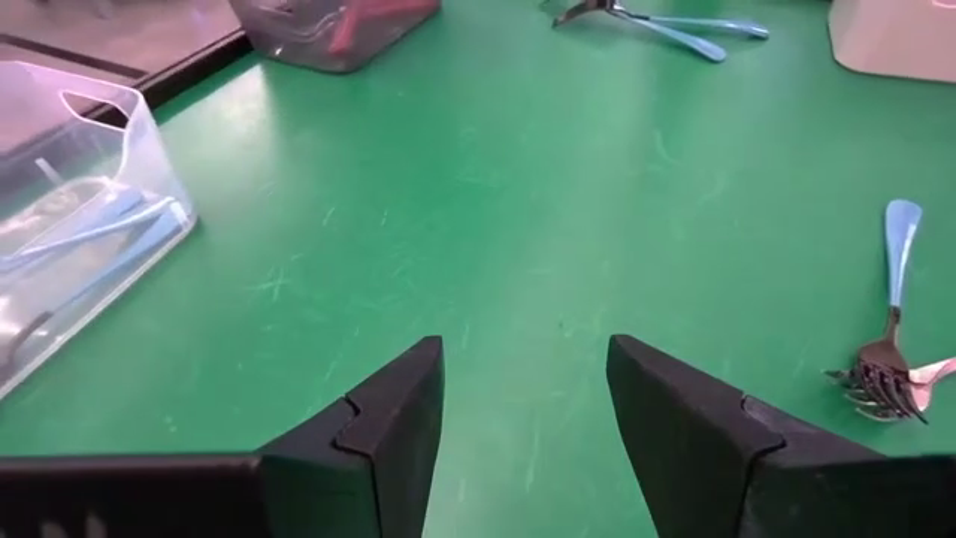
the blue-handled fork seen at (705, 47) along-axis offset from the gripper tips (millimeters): 375
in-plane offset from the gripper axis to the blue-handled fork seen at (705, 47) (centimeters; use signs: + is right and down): [19, -10]
